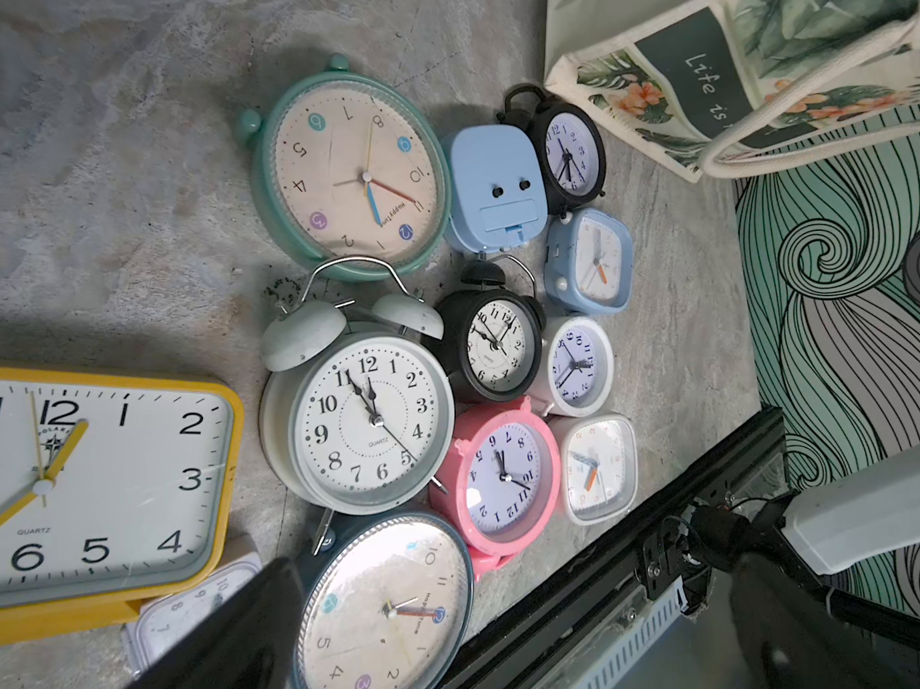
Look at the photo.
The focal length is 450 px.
| shift to point the gripper at the canvas bag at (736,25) | Right 164 mm, then up 118 mm |
| range to the yellow clock at (60,478) from gripper tips | 237 mm |
| the white alarm clock at (358,403) sideways correction | Left 97 mm |
| forward gap from the jaw tips along the tool axis to the canvas bag | 327 mm |
